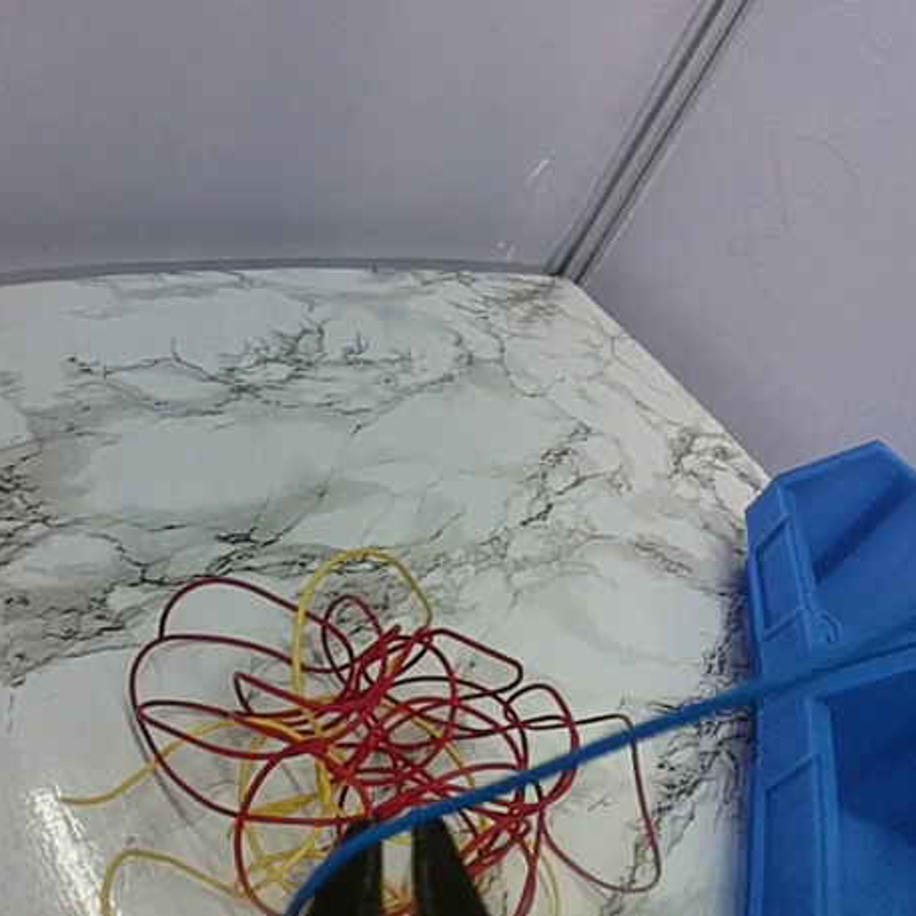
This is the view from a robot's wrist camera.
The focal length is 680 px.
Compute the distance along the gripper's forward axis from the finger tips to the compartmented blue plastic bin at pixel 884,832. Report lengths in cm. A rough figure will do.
Roughly 10cm ahead of the tips.

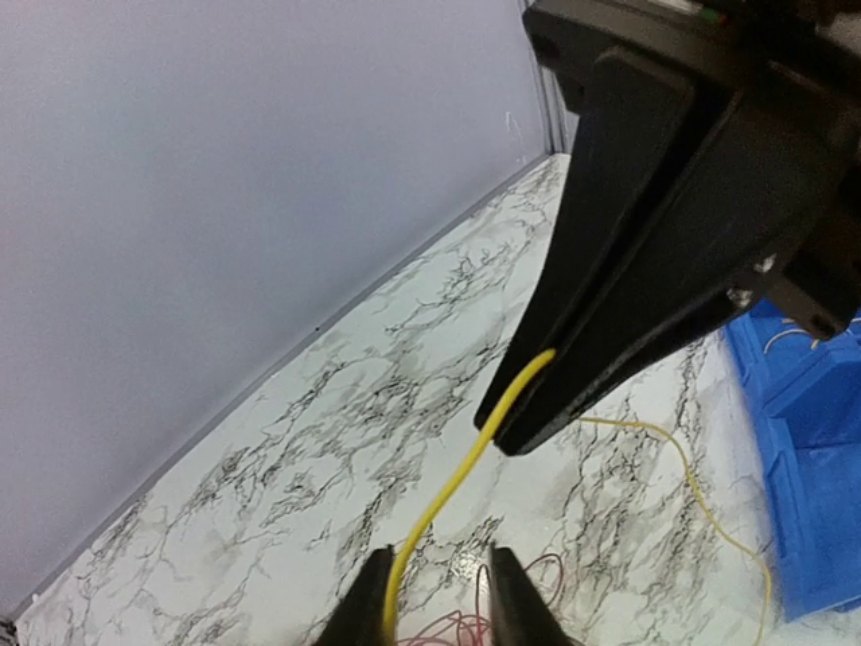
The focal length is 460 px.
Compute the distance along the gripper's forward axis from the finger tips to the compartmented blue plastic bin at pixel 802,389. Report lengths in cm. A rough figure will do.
Roughly 14cm ahead of the tips.

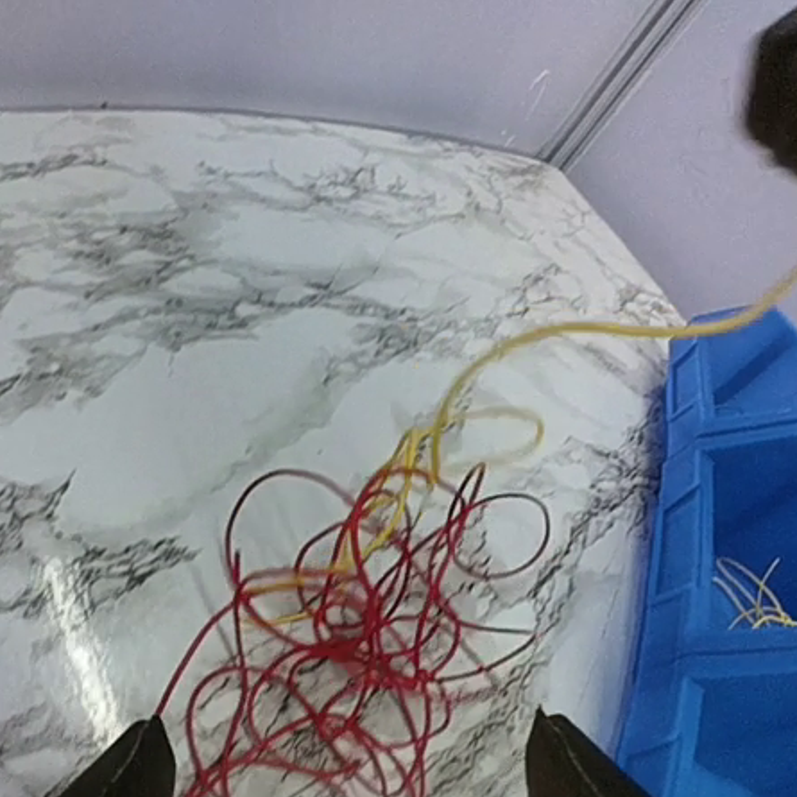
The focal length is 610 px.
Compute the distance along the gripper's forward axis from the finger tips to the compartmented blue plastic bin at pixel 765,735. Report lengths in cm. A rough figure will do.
Roughly 8cm ahead of the tips.

